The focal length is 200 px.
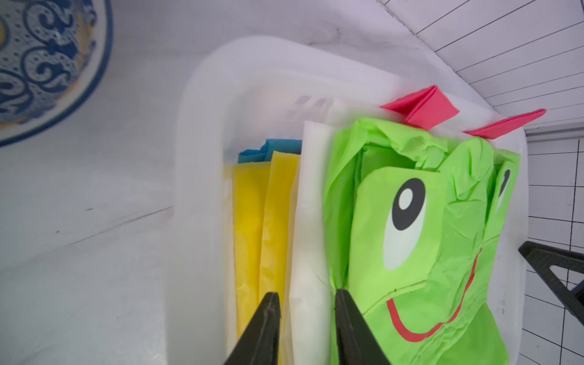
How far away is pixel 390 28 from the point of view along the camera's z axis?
0.910 feet

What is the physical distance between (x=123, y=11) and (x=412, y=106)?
0.201 meters

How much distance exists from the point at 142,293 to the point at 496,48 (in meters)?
0.520

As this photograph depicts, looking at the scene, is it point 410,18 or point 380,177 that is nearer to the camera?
point 380,177

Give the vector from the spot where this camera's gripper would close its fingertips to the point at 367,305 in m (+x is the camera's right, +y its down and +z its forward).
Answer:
(0.042, 0.020, 0.030)

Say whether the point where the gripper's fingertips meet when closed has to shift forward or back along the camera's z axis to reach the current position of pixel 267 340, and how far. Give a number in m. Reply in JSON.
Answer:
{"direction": "back", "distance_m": 0.026}

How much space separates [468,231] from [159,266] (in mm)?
255

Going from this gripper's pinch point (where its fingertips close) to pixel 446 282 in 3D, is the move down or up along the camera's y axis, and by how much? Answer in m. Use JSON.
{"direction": "down", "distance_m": 0.030}

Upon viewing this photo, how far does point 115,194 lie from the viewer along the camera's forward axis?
0.135m

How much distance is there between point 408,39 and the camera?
300 mm

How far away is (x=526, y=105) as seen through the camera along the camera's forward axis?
0.436 meters

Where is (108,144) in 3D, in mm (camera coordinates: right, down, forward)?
(-123, -23, 131)

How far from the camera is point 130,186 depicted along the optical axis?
13.8 cm

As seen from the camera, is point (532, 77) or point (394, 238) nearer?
point (394, 238)

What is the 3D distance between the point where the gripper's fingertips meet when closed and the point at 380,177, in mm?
75

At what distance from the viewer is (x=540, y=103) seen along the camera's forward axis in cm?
42.6

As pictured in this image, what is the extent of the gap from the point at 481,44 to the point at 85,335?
1.762 feet

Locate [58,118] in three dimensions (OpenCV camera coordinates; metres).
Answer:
(-0.140, -0.035, 0.119)

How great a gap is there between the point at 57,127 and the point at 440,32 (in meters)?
0.433

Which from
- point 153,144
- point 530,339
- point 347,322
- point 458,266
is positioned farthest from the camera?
point 530,339

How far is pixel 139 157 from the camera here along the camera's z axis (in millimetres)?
140

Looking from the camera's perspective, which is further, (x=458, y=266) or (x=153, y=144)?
(x=458, y=266)

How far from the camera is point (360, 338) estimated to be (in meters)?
0.065

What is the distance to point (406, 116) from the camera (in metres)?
0.149

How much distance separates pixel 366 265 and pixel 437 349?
0.500 feet

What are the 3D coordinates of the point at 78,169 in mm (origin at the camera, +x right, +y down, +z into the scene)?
(-135, -7, 125)

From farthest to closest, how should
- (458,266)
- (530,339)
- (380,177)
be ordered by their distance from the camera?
(530,339), (458,266), (380,177)
